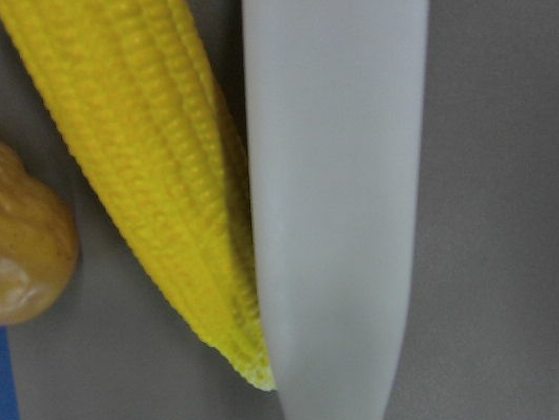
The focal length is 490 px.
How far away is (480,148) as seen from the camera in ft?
0.58

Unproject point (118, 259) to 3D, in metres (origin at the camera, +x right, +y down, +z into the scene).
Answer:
(-0.062, 0.019, 0.191)

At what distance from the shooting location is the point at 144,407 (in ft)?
0.69

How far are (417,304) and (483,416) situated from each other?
62mm

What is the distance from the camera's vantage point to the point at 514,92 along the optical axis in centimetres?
17.2

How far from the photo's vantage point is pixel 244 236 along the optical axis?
0.502ft

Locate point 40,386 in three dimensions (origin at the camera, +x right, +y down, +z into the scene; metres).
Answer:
(-0.101, 0.074, 0.207)

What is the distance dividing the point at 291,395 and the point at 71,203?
0.363 feet

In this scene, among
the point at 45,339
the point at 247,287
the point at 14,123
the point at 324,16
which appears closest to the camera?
the point at 324,16

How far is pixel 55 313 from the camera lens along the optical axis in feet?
0.65

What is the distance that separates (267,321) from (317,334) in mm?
14

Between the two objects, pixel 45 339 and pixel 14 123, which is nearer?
pixel 14 123

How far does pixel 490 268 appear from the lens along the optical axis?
19.0 cm

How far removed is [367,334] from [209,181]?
0.06 metres

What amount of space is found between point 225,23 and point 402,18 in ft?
0.26

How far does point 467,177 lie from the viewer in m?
0.18

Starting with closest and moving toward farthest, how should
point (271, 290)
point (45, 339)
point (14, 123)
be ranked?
point (271, 290) → point (14, 123) → point (45, 339)

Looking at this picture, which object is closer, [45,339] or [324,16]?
[324,16]

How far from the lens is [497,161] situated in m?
0.18

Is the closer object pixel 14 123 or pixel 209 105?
pixel 209 105

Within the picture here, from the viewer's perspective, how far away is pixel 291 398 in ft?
0.43

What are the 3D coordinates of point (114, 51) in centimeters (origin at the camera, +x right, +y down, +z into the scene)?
(-4.4, -4.2, 13.0)

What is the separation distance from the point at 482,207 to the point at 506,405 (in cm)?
9.0
